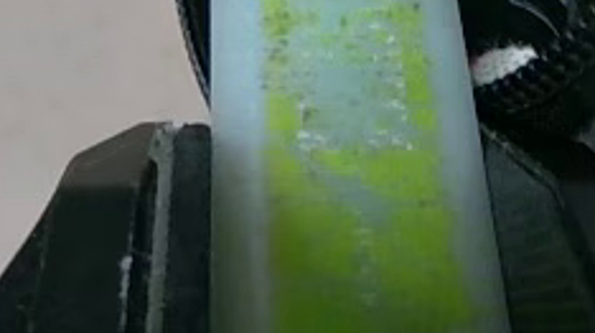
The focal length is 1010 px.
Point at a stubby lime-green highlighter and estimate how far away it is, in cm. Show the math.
Position in the image: (357, 204)
Edge pixels: (212, 158), (482, 155)
Span in pixels = sqrt((482 - 212)**2 + (158 - 155)**2) = 270 px
Real span ~ 2.2 cm
Depth = focal length * real span / span in pixels = 1010 * 2.2 / 270 = 8.2 cm
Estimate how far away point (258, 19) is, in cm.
9.0
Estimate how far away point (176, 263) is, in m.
0.076
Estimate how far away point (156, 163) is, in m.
0.086
